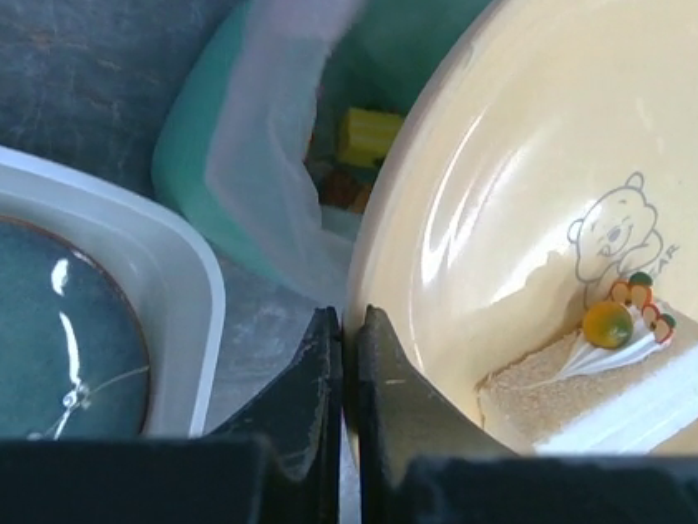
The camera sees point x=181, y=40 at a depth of 44 centimeters.
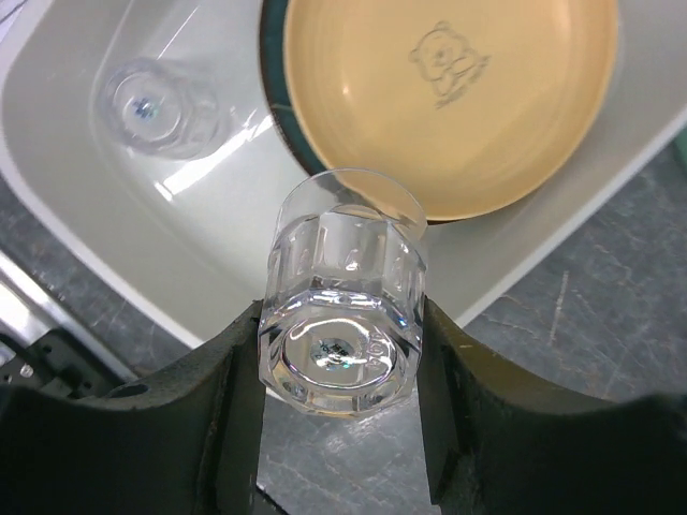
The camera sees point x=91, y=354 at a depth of 33 centimeters.
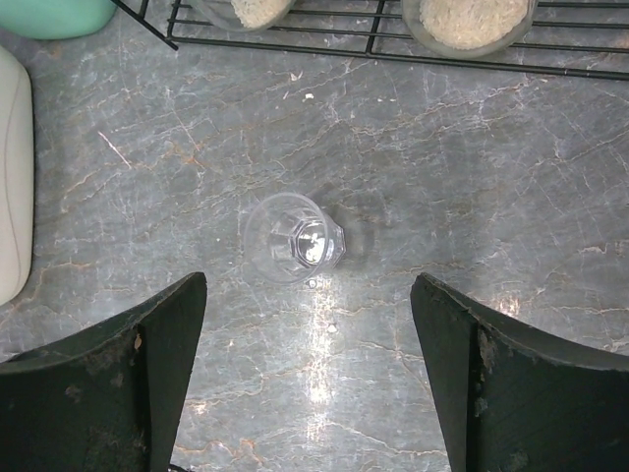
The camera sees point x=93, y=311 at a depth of 42 centimeters.
